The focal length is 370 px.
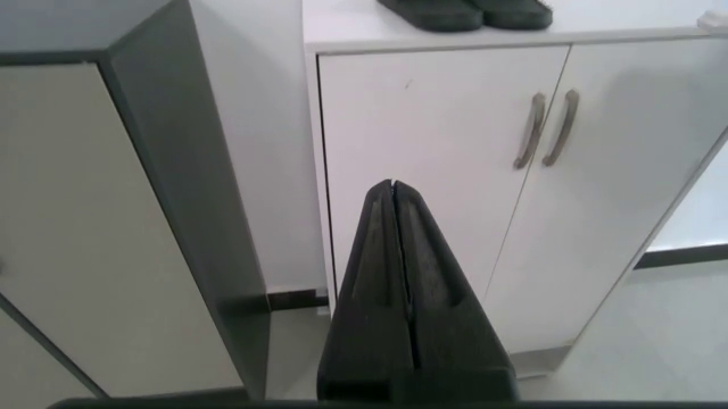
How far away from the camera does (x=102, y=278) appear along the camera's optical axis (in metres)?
0.437

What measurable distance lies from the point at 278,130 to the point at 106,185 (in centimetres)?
30.2

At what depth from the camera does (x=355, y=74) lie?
1.049ft

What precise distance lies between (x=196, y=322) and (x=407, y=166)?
357mm

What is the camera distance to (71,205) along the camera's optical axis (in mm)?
369

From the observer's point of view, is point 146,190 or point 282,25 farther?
point 282,25

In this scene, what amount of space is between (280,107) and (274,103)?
0.010 meters

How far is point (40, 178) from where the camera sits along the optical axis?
349mm

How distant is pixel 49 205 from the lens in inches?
14.46

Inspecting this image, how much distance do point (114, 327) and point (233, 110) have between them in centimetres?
35.5

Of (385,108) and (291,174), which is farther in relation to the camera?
(291,174)

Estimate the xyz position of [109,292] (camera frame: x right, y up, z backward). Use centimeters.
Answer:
(-31.2, -10.1, -45.3)

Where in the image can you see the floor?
[670, 328]

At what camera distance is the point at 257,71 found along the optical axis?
1.829 feet

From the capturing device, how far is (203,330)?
0.516 meters

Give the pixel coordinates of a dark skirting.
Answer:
[290,300]

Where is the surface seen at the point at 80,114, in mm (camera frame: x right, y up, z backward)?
(-243, 82, -315)

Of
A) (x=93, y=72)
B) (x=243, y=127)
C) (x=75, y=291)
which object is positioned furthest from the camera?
(x=243, y=127)

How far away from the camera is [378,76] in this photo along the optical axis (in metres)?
0.323
